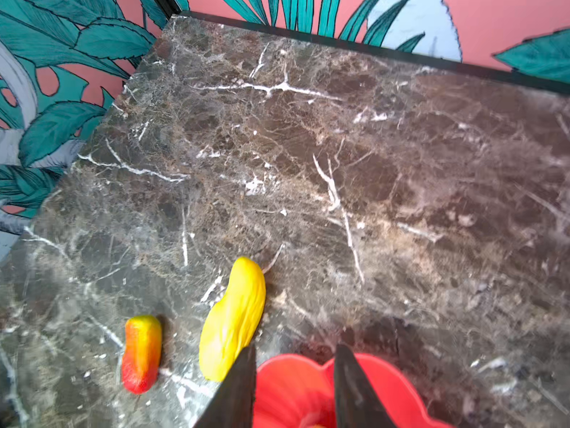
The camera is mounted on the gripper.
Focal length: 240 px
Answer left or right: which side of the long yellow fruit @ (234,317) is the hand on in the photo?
right

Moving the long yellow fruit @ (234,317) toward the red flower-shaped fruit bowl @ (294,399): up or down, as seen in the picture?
down

